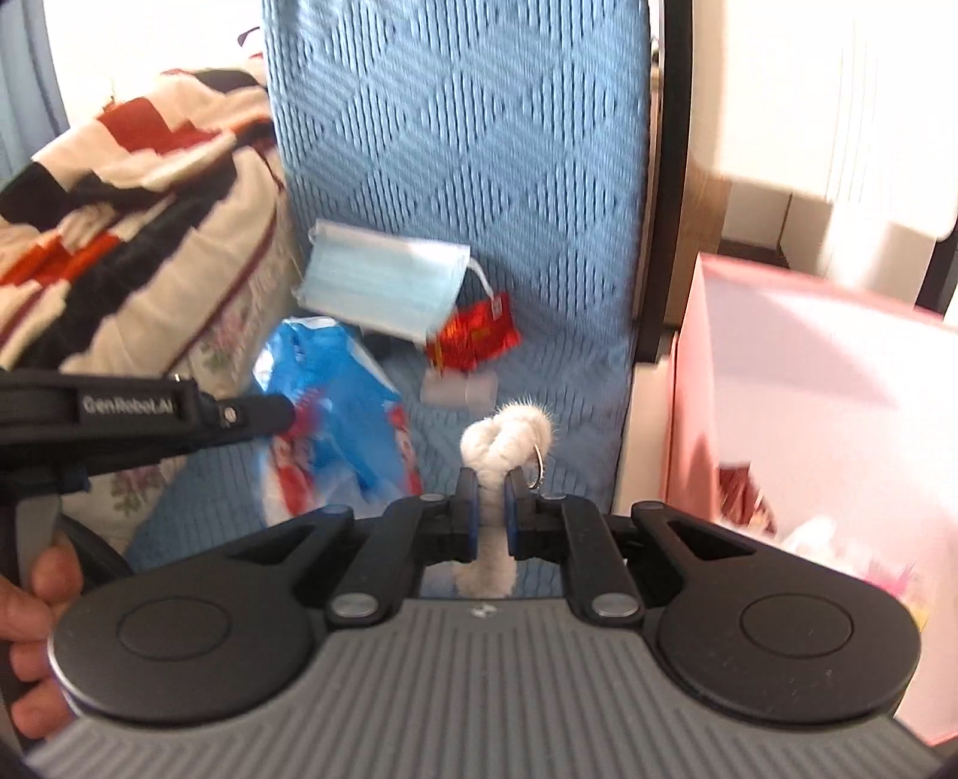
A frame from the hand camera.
If told to leave out the narrower object, which of the red shiny packet at 477,334 or the light blue face mask would you keep?
the light blue face mask
Compared with the light blue face mask, is the red shiny packet at 477,334 the object that calls for a narrower grip from the robot hand?
yes
